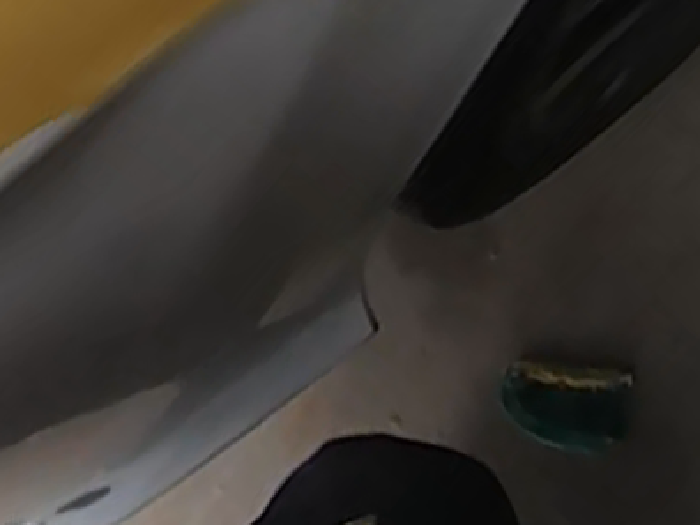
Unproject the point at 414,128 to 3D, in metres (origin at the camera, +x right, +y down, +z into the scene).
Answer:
(0.023, -0.047, 0.400)

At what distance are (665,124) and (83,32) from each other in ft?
2.421

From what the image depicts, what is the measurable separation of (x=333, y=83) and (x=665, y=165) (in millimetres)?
638

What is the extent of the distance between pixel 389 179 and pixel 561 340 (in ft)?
1.616

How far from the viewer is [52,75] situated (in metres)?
0.257

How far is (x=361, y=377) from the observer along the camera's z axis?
2.900 ft

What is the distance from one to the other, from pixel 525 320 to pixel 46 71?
67.2cm

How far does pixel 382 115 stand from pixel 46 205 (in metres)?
0.124

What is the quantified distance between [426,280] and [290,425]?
0.158 metres

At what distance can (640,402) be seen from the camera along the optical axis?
865mm

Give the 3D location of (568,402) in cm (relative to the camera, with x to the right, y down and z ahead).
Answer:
(17.3, 11.0, 86.8)

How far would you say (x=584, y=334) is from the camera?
88.6 cm

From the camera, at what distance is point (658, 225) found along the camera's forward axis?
90.3 cm

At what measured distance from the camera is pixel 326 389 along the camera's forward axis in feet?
2.904

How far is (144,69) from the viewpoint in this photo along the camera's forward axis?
0.271 m

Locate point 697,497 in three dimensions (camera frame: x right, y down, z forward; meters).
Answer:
(0.270, 0.183, 0.840)

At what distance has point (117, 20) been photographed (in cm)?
25.6

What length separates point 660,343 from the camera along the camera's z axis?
0.881 metres
